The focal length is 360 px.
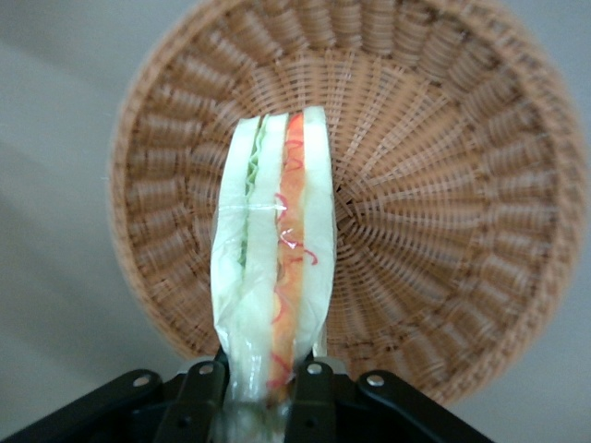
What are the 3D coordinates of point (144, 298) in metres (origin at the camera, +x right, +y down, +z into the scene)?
(-0.112, 0.053, 0.259)

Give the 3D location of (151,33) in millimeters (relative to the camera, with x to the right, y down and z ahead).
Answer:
(-111, -146, 269)

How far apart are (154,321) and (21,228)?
182 millimetres

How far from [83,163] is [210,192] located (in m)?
0.123

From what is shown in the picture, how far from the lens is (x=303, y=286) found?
14.3cm

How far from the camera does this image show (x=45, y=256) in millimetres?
335

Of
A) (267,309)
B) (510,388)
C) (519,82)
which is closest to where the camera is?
(267,309)

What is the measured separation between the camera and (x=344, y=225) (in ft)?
0.856

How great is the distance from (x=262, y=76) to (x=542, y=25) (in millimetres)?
181

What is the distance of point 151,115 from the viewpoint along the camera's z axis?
9.29 inches

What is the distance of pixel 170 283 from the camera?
0.272m

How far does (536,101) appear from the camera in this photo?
0.184m

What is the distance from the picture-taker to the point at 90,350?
0.351 m

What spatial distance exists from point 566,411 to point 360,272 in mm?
194

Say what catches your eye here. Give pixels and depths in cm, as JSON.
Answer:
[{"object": "reddish-brown wicker basket", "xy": [443, 202], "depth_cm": 24.3}, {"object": "sandwich", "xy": [278, 268], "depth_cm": 14.5}]

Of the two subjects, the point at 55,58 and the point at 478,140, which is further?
the point at 55,58

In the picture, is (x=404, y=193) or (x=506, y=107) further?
(x=404, y=193)

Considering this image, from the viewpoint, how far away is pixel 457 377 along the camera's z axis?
0.231 meters
